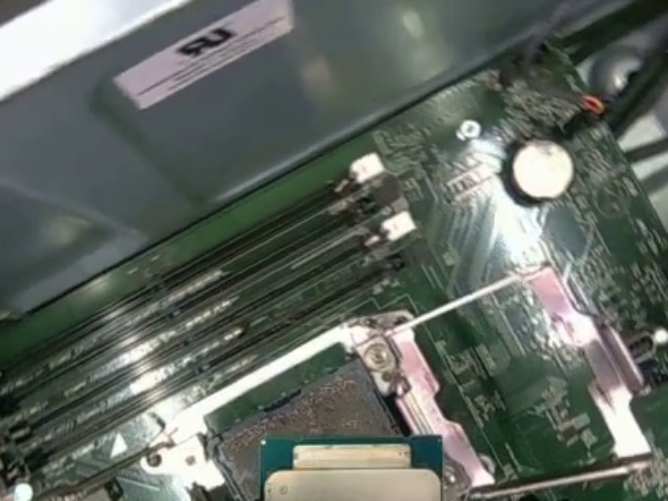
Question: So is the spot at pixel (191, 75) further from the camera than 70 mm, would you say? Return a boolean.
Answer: true

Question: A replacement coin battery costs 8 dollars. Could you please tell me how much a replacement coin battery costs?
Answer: 8 dollars.

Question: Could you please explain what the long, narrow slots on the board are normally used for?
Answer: They are normally used for holding memory modules.

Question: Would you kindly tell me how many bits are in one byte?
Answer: Eight bits.

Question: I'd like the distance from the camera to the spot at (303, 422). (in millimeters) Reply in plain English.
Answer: Measured from the camera, the spot at (303, 422) is 204 mm away.

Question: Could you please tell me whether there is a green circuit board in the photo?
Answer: Yes, there is a green circuit board in the photo.

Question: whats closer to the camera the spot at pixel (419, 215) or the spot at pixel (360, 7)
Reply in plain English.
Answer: The spot at pixel (419, 215) and the spot at pixel (360, 7) differ in depth, and the closer of them is the spot at pixel (360, 7).

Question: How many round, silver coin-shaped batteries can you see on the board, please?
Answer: There is one round, silver coin-shaped battery.

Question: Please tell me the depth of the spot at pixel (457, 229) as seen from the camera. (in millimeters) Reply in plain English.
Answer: The distance from the camera to the spot at pixel (457, 229) is 216 mm.

